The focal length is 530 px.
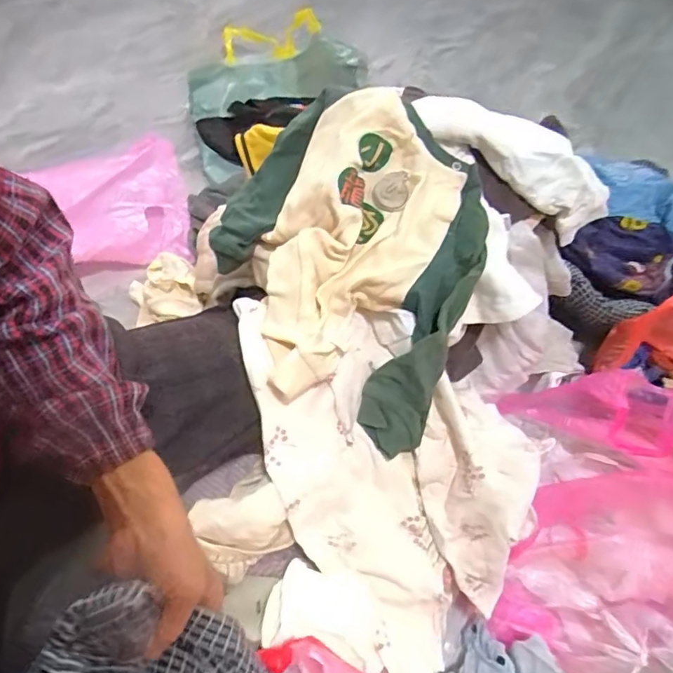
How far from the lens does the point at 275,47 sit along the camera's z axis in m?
1.002

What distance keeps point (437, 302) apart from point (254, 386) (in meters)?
0.181

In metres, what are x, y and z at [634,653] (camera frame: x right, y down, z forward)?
(0.291, 0.310, 0.532)

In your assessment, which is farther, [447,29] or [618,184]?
[447,29]

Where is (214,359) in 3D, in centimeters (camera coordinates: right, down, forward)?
(-10.8, 2.1, 46.2)

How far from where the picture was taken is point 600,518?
1.921 ft

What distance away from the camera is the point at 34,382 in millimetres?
342

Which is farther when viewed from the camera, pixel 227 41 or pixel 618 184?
pixel 227 41

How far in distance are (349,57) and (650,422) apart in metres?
0.728

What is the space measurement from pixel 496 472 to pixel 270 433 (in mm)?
227

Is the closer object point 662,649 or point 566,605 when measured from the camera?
point 662,649

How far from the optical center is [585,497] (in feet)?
1.816

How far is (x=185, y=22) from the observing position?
1107 mm

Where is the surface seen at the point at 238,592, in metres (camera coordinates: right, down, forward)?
(-0.082, 0.213, 0.441)

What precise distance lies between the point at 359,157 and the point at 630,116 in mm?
828

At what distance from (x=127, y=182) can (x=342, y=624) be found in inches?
26.22

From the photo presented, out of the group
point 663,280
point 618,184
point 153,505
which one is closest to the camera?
point 153,505

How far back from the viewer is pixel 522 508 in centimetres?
51.6

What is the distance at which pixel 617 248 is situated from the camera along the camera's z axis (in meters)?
0.766

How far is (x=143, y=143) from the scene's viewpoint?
33.12 inches

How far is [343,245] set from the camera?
479 millimetres

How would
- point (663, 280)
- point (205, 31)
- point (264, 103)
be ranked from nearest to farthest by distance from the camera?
point (663, 280)
point (264, 103)
point (205, 31)

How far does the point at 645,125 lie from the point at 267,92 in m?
0.741
